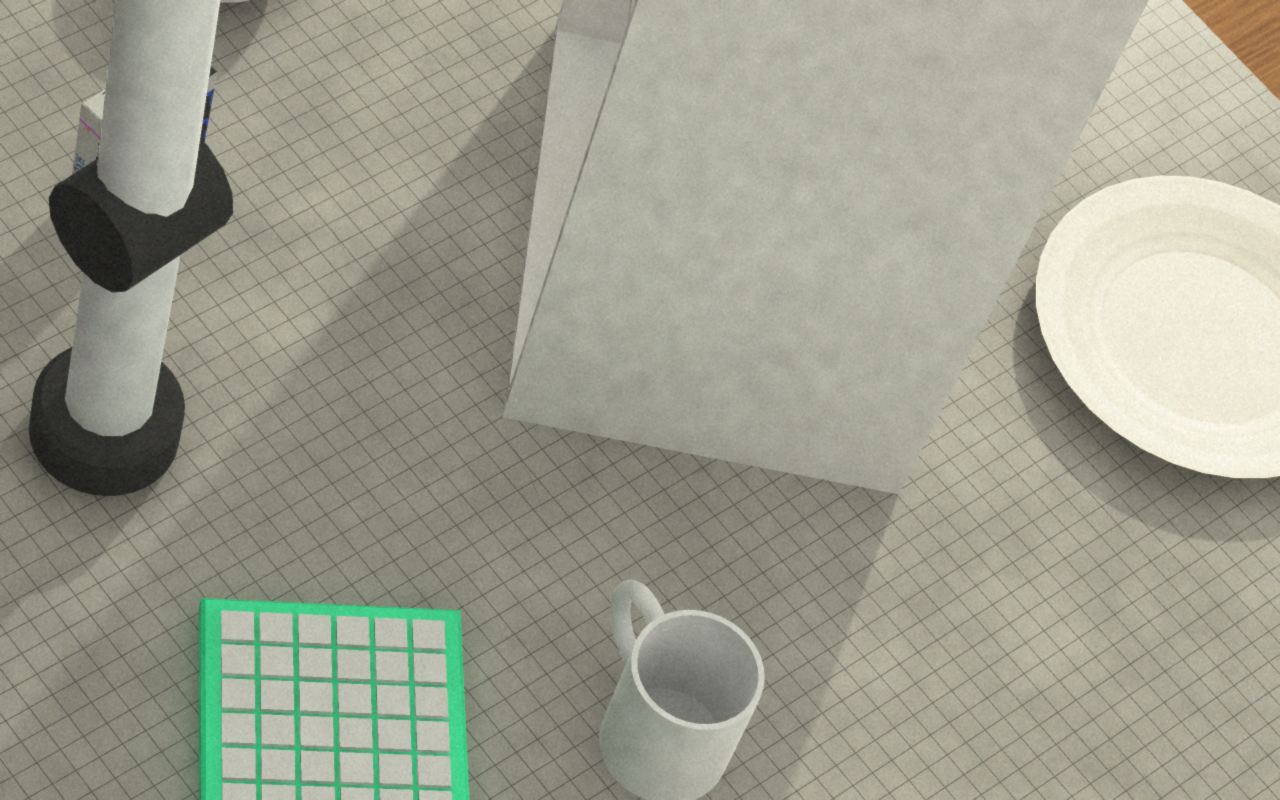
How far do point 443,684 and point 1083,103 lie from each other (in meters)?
0.43

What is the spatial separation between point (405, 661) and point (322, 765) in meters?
0.07

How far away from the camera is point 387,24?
203.5cm

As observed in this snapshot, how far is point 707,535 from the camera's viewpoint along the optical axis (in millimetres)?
1891

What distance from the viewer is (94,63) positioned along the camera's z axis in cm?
197.7

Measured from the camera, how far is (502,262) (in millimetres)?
1961

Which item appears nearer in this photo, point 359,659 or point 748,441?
point 359,659

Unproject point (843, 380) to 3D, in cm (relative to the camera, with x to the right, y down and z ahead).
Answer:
(10.4, -1.0, 185.1)

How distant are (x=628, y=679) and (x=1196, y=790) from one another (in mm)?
321

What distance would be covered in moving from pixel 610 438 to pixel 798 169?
0.831 ft

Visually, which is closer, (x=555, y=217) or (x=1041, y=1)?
(x=1041, y=1)

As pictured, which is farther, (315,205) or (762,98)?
(315,205)

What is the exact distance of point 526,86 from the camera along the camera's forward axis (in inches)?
79.98

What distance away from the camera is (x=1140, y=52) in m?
2.14

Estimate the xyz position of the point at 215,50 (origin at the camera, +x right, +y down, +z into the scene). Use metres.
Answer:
(-0.234, -0.192, 1.999)

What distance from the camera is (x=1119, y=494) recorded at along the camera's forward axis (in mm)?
1962

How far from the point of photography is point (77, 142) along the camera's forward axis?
188.5 cm
